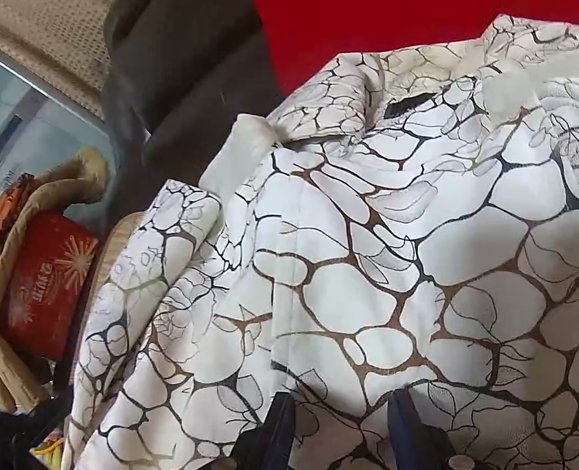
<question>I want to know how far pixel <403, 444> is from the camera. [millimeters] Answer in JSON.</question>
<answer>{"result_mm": 79}</answer>
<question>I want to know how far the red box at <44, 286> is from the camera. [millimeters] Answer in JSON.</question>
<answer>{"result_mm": 618}</answer>
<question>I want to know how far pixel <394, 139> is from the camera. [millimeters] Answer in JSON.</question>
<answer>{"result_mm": 211}</answer>
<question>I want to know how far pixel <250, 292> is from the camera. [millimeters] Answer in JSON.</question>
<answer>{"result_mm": 166}</answer>
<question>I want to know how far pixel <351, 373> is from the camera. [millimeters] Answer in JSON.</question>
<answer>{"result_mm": 122}</answer>
